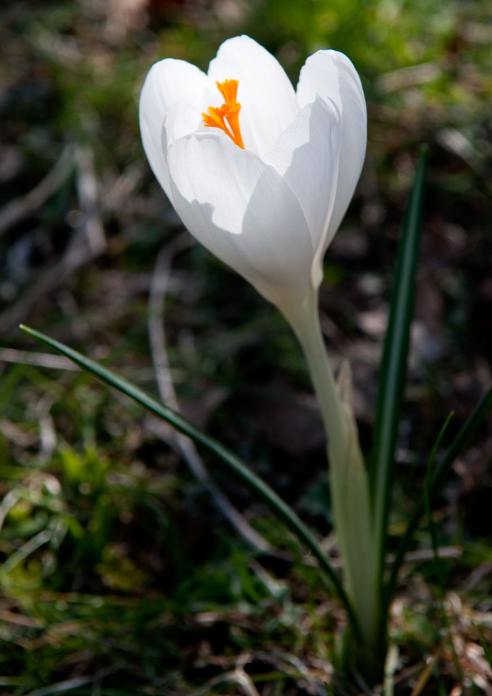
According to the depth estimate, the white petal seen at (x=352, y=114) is 7.0 inches from the camera.
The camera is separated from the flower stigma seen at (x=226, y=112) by 7.2 inches.
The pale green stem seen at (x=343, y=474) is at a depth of 7.9 inches.
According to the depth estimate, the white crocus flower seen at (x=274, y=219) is 6.8 inches from the camera.
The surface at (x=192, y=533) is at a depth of 10.7 inches.
